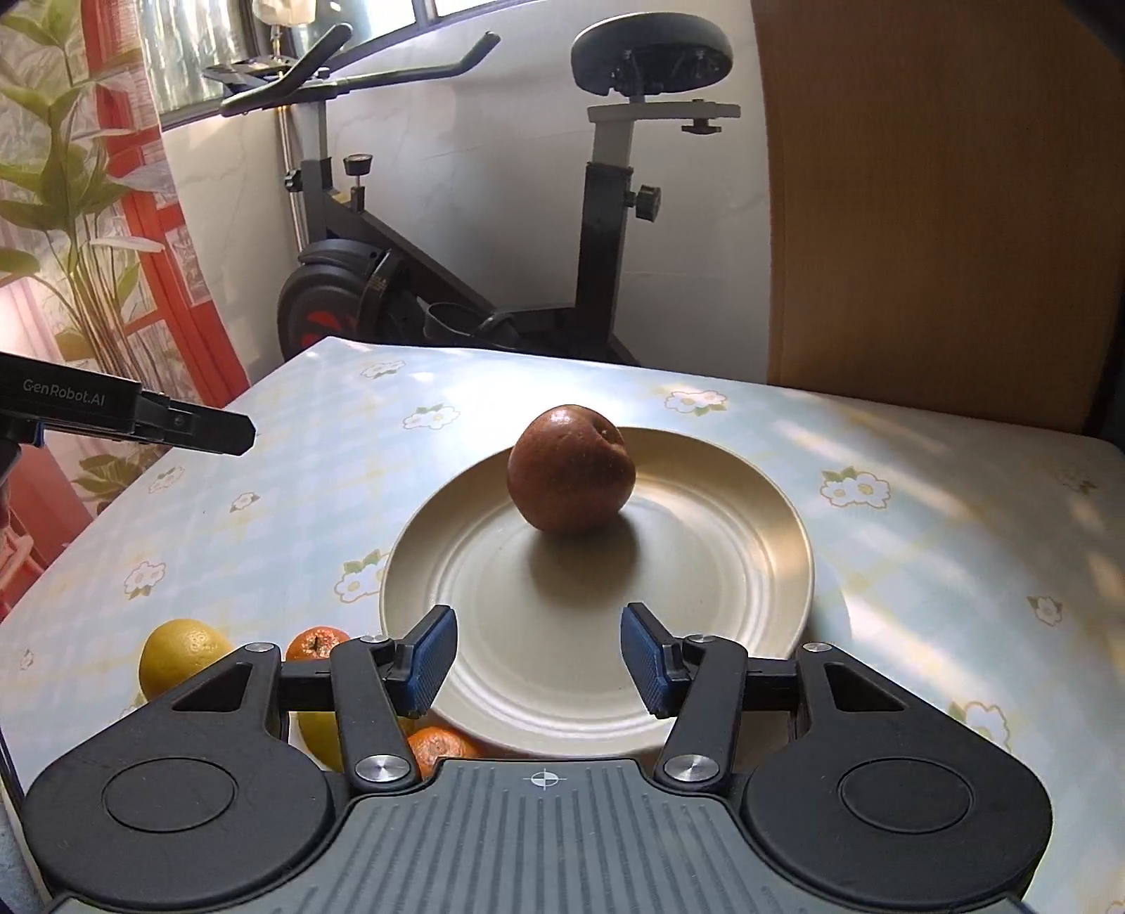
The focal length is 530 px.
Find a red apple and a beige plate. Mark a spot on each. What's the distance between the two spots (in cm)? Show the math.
Red apple: at (571, 469), depth ≈ 23.9 cm
Beige plate: at (739, 562), depth ≈ 23.5 cm
Difference across the image ≈ 9.1 cm
Depth difference = 23.9 − 23.5 = 0.4 cm
Total distance = √(difference across the image² + depth difference²) = √(9.1² + 0.4²) = 9.1 cm
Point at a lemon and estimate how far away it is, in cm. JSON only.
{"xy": [181, 649], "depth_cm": 19.0}
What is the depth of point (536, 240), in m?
1.020
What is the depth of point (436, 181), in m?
1.011
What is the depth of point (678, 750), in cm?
6.2
